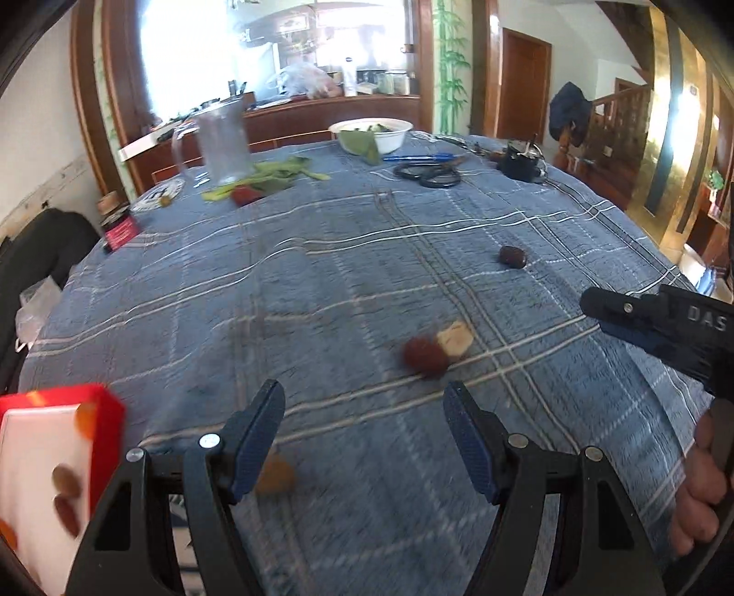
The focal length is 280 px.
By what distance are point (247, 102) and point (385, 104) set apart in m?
0.525

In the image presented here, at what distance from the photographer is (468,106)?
84.7 cm

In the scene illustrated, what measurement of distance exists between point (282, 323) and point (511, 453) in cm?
15.8

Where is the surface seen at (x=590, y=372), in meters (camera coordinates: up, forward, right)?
(-0.042, 0.144, 0.153)

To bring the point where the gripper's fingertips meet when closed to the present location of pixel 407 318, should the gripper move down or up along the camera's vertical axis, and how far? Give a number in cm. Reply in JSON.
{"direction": "up", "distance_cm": 2.9}

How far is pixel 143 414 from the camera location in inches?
5.41

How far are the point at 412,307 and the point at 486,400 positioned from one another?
8.1cm

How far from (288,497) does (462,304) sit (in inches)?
6.47

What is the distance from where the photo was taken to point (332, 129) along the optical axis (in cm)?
42.5

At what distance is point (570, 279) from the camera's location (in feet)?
0.681

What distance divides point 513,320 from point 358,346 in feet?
0.363

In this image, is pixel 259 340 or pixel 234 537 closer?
pixel 234 537

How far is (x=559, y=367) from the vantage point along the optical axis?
0.150m

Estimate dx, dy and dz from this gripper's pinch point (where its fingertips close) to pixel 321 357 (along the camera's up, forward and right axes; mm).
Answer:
(6, 37, -26)

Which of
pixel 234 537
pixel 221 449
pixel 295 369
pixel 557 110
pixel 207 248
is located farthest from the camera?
pixel 557 110

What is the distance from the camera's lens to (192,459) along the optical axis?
0.060m

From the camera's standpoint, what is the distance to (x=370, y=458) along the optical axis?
0.411 feet

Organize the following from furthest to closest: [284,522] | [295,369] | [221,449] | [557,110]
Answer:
[557,110], [295,369], [284,522], [221,449]

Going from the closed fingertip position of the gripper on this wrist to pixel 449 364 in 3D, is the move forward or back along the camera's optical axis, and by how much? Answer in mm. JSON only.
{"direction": "forward", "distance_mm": 22}

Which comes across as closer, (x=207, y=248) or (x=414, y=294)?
(x=414, y=294)

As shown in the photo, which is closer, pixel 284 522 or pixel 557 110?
pixel 284 522

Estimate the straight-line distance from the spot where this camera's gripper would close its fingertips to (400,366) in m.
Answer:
0.038

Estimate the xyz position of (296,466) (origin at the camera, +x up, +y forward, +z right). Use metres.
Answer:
(-0.077, 0.122, -0.034)

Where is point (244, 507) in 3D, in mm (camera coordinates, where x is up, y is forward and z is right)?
(-97, 105, -59)

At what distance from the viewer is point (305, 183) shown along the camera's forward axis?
350 mm

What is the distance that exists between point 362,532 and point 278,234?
9.97 inches

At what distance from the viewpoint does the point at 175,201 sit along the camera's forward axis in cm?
38.2
